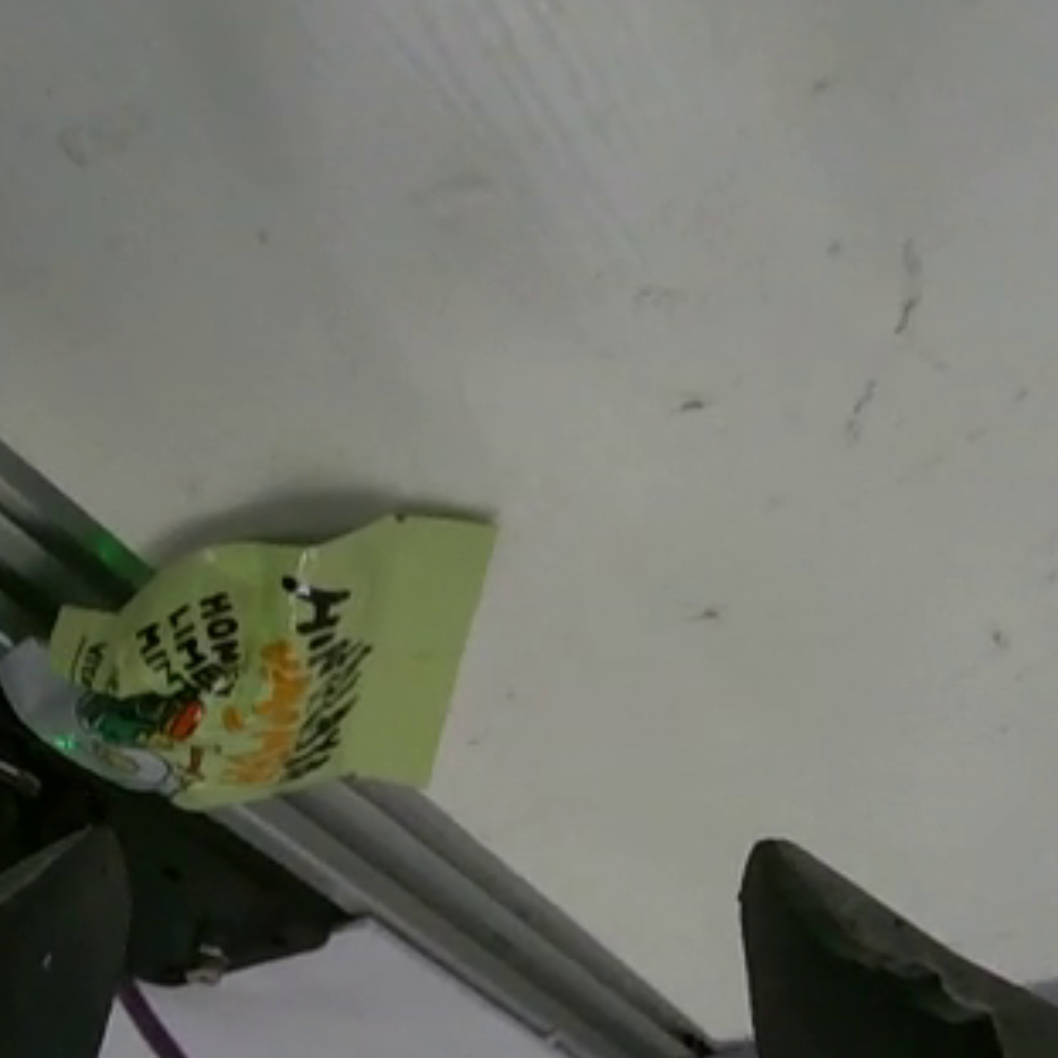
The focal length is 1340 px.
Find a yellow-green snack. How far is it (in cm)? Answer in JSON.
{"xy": [263, 671], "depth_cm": 24.1}
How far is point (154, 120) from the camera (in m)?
0.181
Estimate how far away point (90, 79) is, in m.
0.177
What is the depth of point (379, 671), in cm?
27.0
